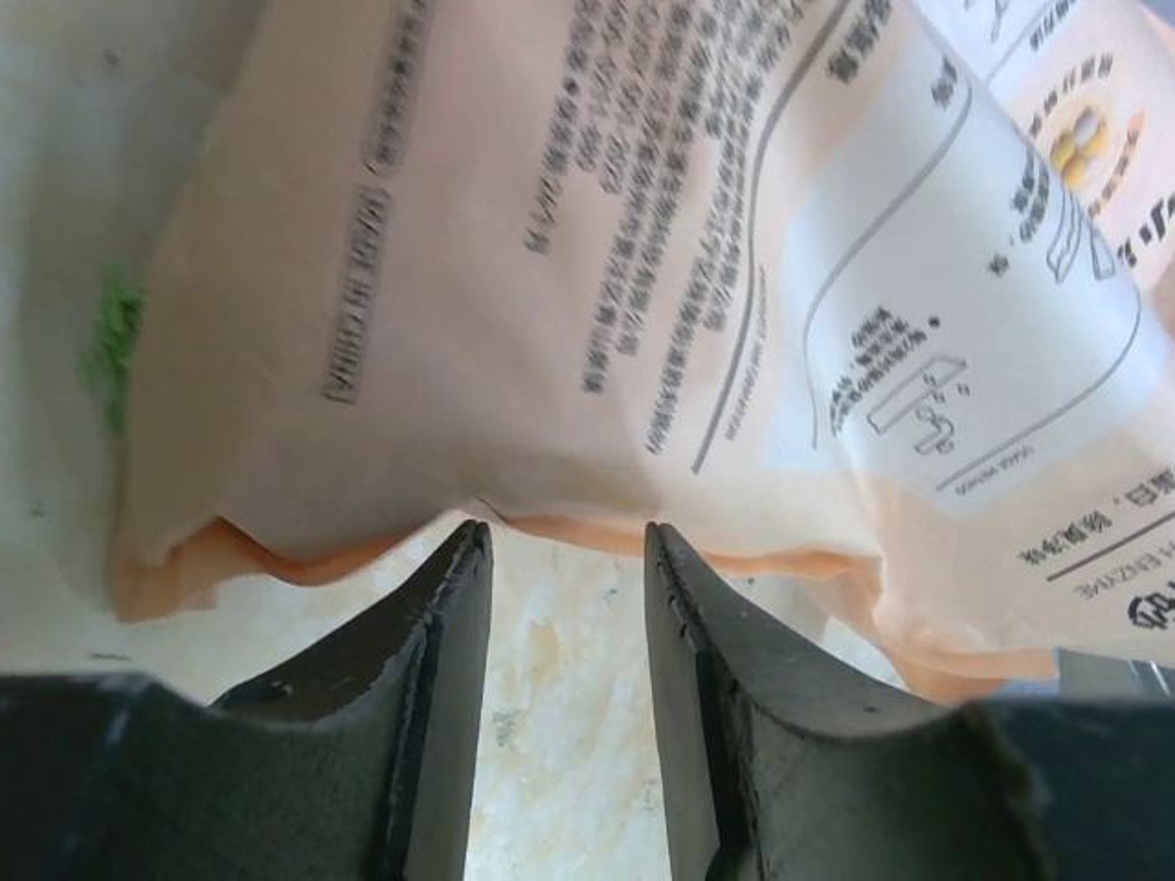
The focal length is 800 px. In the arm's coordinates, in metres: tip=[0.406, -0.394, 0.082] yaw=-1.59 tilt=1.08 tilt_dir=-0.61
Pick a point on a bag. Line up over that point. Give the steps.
Bag: at (621, 265)
Going straight down, the gripper lands at: (567, 543)
Offset right in the picture ≈ -0.012 m (measured in the arm's xy plane; from this camera angle, the point appears right of the landing spot)
Offset up in the picture ≈ 0.048 m
Picture right, in the arm's axes = (cos(yaw), sin(yaw)) = (cos(-1.59), sin(-1.59)) = (-0.019, -1.000)
Picture up, in the arm's axes = (-sin(yaw), cos(yaw)) = (1.000, -0.019)
Move = offset right · picture right + offset up · picture up = -0.012 · (-0.019, -1.000) + 0.048 · (1.000, -0.019) = (0.048, 0.011) m
New position = tip + move = (0.406, -0.394) + (0.048, 0.011) = (0.454, -0.383) m
Length of the move = √(0.048² + 0.011²) = 0.049 m
Lined up to begin with (within 0.02 m)? 0.049 ≥ 0.02, so no
